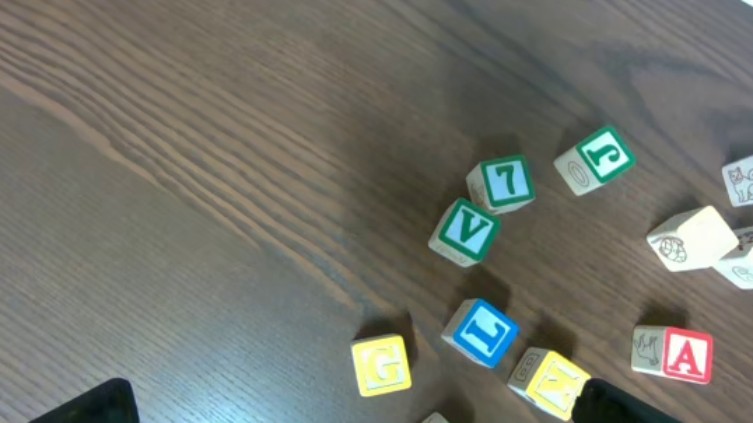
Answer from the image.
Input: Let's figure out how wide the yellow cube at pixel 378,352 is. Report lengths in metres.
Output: 0.030
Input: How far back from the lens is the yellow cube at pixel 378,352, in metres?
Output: 0.263
